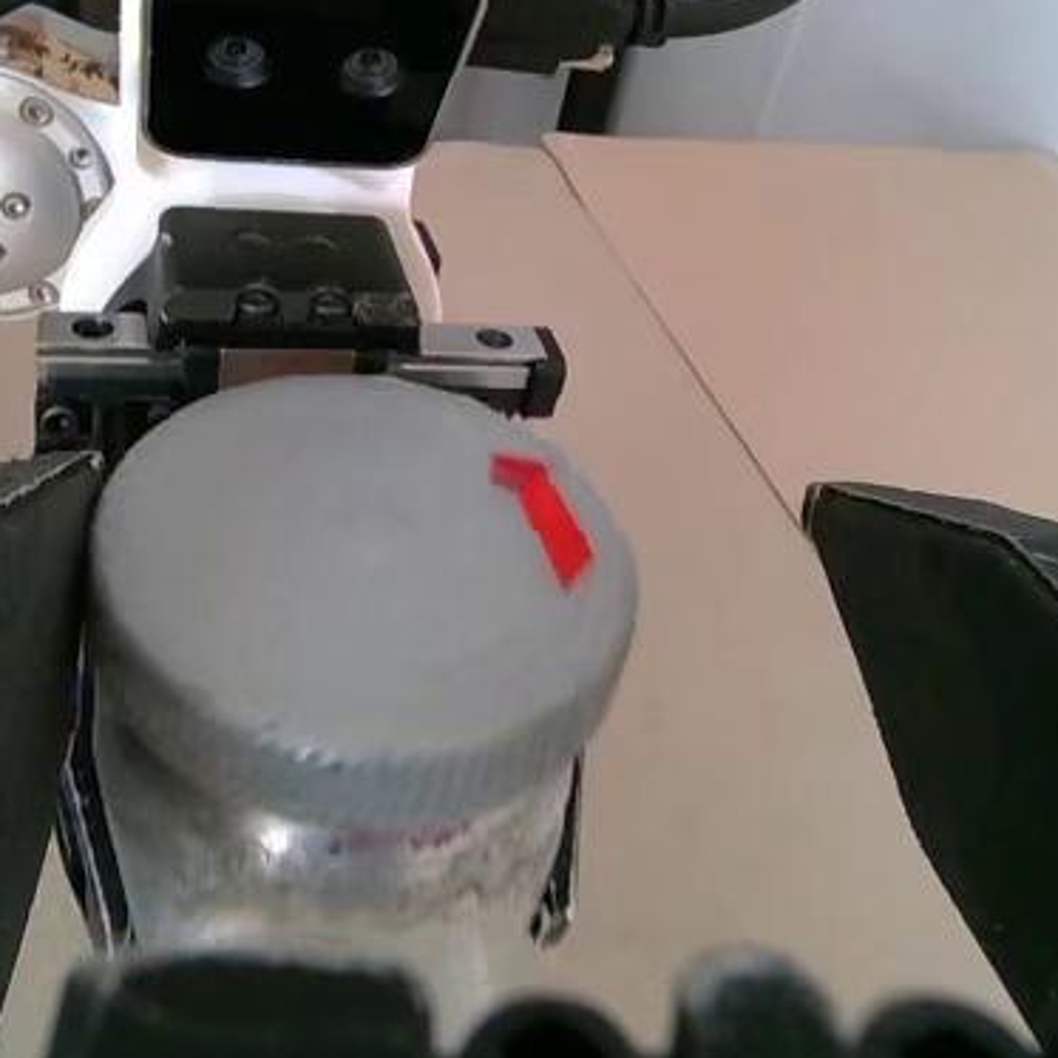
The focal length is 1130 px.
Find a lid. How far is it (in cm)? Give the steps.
Position in the image: (344, 633)
Edge pixels: (97, 602), (633, 602)
Apparent size = 633 − 97 = 536 px
True size ≈ 4.3 cm
Depth = focal length × true size ÷ apparent size = 1130 × 4.3 ÷ 536 = 9.1 cm
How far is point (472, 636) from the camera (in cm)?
8.6
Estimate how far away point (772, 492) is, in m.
0.453
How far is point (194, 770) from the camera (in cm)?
8.2
